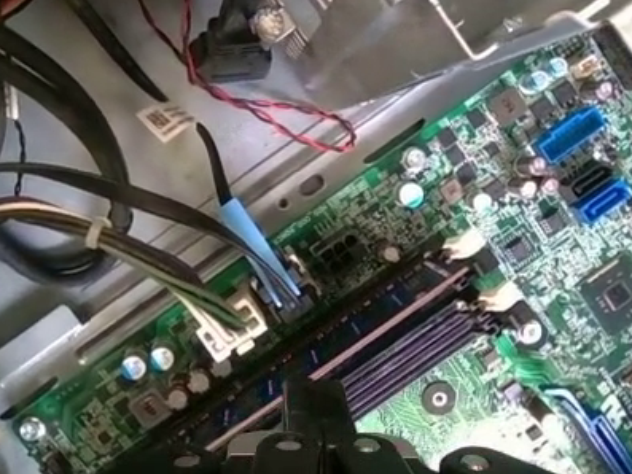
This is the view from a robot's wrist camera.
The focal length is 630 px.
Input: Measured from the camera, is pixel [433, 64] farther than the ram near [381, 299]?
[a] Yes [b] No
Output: b
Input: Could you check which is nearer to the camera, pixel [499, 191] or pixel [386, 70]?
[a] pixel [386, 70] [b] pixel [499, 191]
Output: a
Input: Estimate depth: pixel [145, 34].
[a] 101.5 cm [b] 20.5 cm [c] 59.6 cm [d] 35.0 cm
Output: b
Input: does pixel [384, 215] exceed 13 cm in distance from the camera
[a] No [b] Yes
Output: b
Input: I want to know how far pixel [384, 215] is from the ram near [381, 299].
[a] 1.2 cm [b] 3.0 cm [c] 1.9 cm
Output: b
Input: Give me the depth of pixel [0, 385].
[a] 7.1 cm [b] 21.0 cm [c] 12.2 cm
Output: b
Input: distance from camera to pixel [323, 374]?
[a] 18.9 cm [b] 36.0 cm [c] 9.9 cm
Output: a
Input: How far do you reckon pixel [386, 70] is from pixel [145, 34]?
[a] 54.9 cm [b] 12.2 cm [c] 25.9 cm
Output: b
